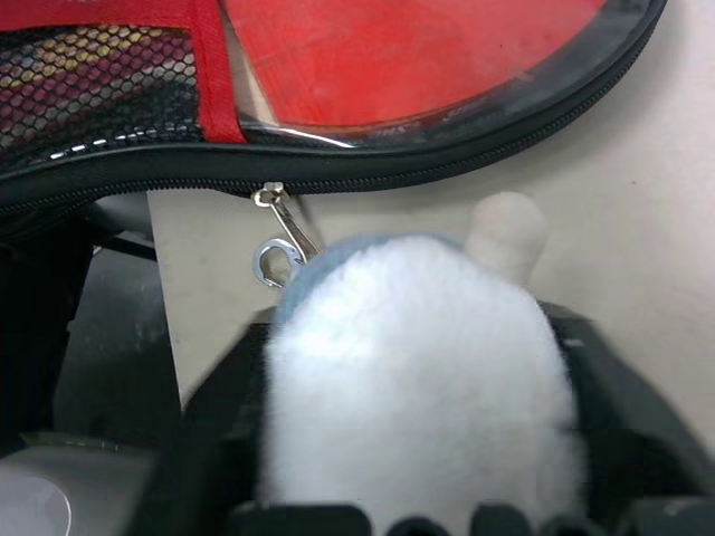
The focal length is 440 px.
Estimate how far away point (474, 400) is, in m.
0.064
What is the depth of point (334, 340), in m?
0.068
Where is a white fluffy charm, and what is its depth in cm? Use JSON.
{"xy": [420, 396], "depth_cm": 6.3}
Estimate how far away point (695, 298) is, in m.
0.138
